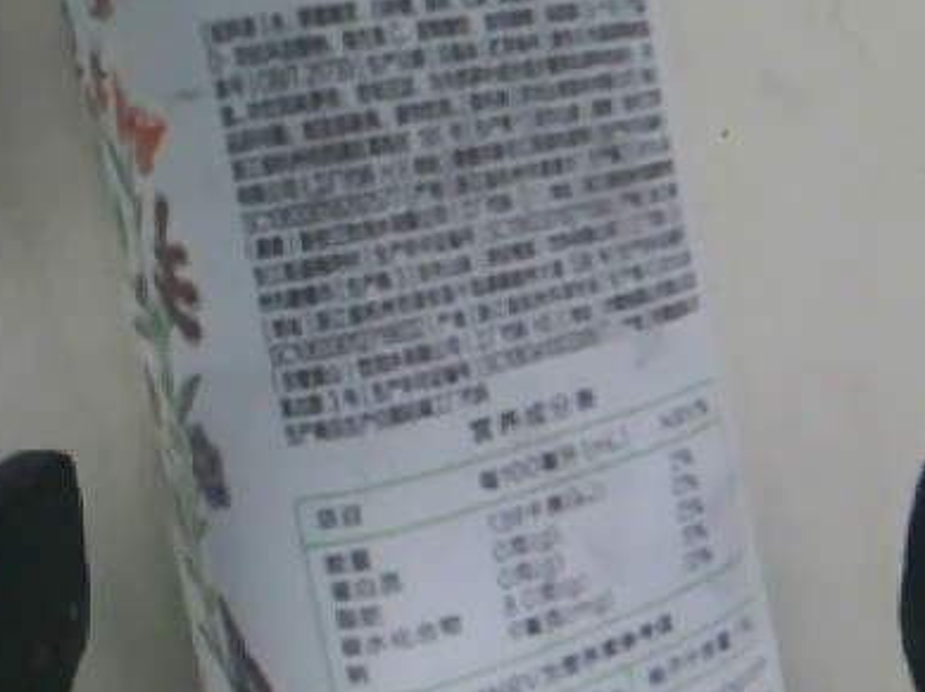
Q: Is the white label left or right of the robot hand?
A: left
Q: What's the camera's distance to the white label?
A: roughly 0.109 m
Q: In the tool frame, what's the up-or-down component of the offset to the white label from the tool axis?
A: 0.045 m up
